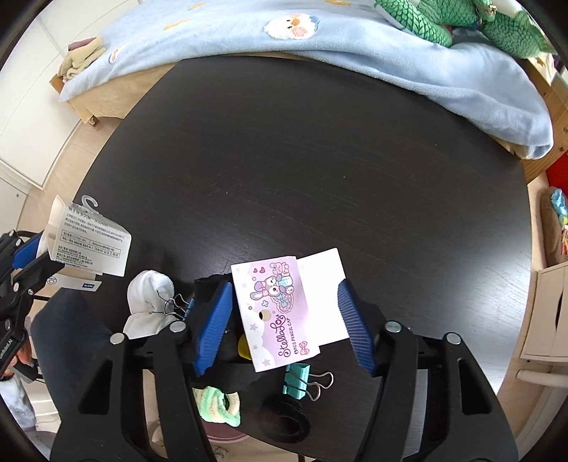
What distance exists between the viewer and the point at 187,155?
0.644ft

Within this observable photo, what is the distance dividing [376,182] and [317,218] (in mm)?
59

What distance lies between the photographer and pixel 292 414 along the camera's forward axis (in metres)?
0.104

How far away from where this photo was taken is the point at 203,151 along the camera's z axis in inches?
7.65

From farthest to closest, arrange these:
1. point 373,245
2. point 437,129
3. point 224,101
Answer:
point 224,101
point 437,129
point 373,245

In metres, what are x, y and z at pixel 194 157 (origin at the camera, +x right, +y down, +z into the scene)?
(-0.088, -0.071, 0.194)

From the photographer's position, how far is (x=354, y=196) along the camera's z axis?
0.163m

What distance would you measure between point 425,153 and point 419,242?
9.1 centimetres

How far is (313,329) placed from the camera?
11.8 cm

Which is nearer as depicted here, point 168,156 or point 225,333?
point 225,333

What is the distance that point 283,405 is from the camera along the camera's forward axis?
0.381 feet

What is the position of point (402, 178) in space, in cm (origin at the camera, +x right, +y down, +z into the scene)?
(10.2, -4.4, 16.3)

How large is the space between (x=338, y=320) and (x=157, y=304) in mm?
125

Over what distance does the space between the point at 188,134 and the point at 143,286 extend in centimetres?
16.6

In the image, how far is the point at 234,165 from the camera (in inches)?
7.25

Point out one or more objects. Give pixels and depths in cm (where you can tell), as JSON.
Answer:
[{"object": "green hair tie", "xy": [217, 405]}, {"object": "white sock", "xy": [149, 298], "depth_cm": 12.3}, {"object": "teal binder clip", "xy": [296, 380], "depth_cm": 11.9}, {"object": "black ring", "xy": [287, 412]}, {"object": "pink pencil-cap card", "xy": [276, 309], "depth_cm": 11.7}]

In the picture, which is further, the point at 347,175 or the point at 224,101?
the point at 224,101

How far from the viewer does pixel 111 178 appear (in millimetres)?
207
